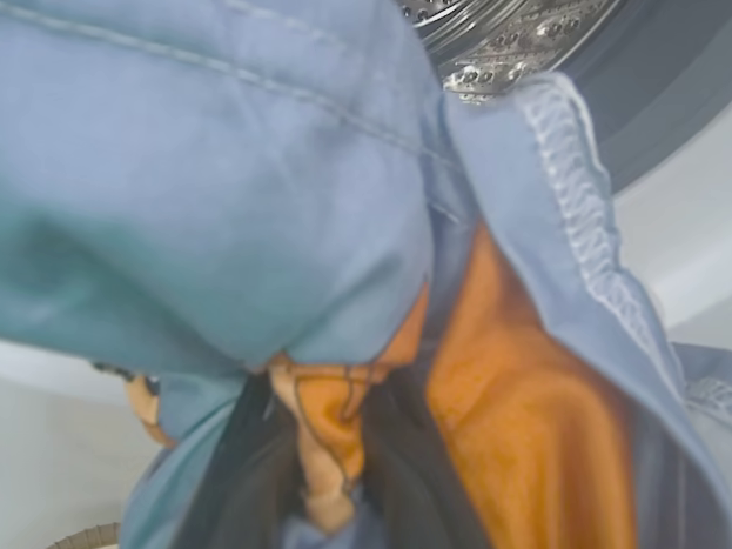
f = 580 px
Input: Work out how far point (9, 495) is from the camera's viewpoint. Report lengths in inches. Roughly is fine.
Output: 13
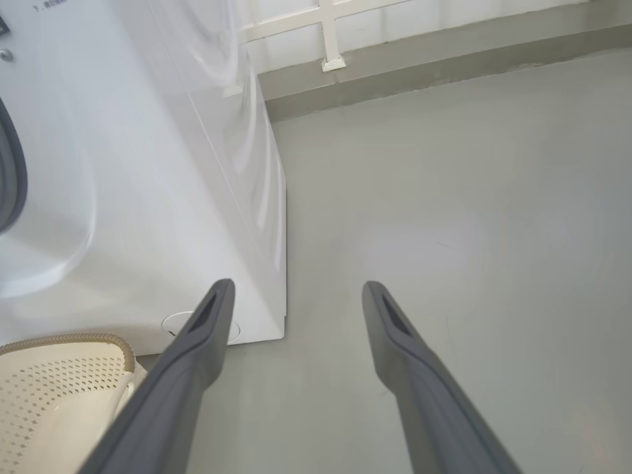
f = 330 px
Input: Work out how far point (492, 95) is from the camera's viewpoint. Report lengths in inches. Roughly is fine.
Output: 33
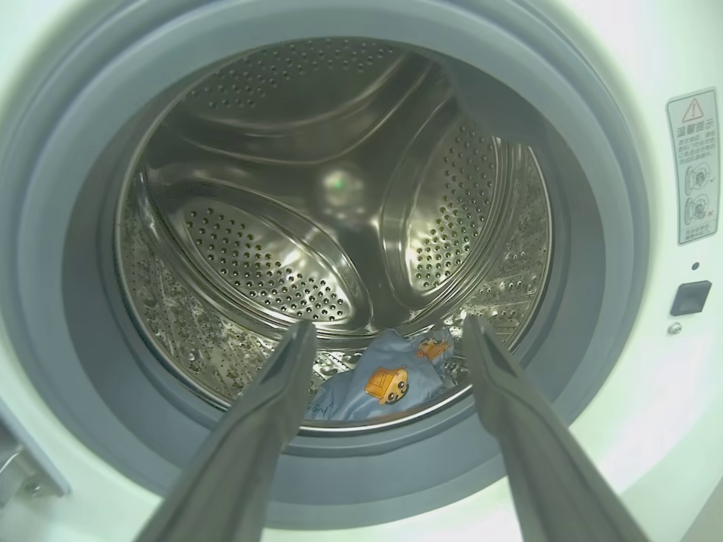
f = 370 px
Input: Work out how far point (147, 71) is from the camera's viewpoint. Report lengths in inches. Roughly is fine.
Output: 5
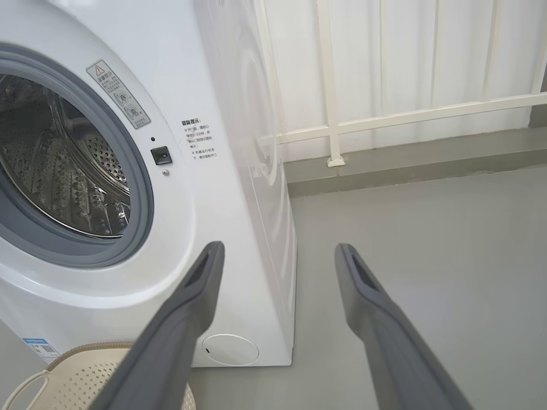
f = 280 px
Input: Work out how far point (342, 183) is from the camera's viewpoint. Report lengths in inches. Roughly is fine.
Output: 43
